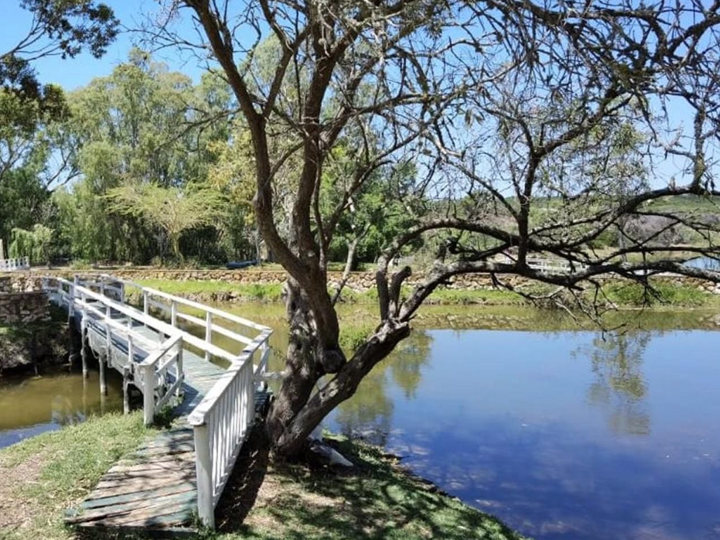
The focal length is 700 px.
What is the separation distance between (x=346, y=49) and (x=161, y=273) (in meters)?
27.0

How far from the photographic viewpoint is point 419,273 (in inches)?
1129

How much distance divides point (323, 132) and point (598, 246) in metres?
2.90

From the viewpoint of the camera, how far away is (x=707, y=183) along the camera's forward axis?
173 inches

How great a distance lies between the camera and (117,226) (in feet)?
126

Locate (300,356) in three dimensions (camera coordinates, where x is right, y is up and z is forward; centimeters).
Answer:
(-59, -85, 686)

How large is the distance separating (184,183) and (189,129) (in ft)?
113

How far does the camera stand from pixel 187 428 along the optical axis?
718 cm

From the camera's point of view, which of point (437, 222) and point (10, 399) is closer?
point (437, 222)

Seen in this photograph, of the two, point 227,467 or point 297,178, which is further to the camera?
point 297,178

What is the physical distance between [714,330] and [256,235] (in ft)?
74.2

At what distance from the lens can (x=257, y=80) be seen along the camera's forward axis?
6785 mm

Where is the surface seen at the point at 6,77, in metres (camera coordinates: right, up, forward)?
(-8.86, 4.83, 17.00)

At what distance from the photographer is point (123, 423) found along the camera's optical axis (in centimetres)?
765

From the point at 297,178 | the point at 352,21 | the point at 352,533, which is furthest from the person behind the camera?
the point at 297,178

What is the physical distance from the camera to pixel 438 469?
9.00m

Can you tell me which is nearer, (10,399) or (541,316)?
(10,399)

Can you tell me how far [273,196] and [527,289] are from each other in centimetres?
1652

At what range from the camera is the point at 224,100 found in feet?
123

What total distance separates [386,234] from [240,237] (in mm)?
11199

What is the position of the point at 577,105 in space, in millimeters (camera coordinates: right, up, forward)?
(1473, 1123, 4808)

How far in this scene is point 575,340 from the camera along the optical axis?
19.4 meters

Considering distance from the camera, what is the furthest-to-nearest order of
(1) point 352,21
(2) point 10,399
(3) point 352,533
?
(2) point 10,399 > (3) point 352,533 > (1) point 352,21
